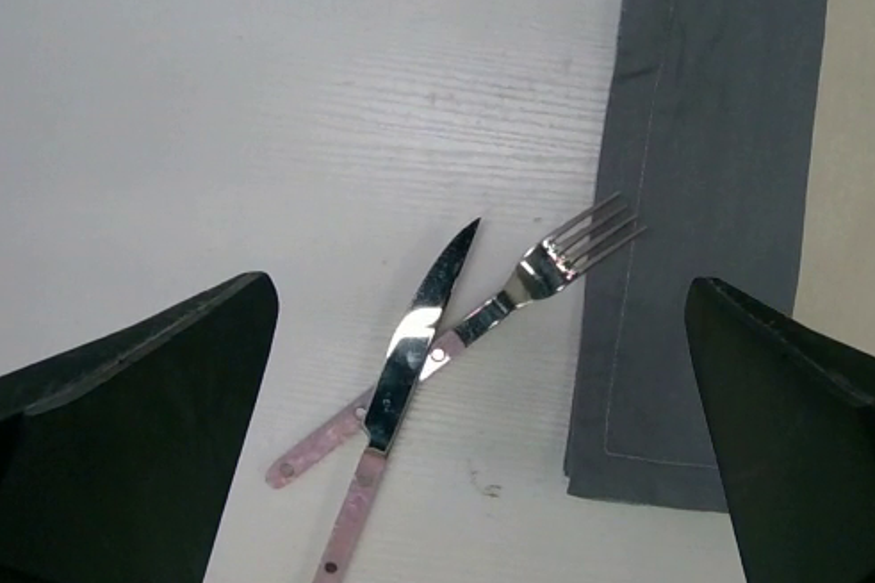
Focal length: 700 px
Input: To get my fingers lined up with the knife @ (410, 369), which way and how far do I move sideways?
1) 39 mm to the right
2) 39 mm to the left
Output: 2
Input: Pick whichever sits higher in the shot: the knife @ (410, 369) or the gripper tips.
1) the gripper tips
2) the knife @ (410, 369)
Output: 1
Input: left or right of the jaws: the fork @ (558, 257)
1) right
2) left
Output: 1
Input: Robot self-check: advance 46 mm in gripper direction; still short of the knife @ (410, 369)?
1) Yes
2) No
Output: 1
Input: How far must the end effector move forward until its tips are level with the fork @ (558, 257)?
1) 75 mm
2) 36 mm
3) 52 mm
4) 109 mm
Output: 4
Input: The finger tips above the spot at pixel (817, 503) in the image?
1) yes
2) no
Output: 1
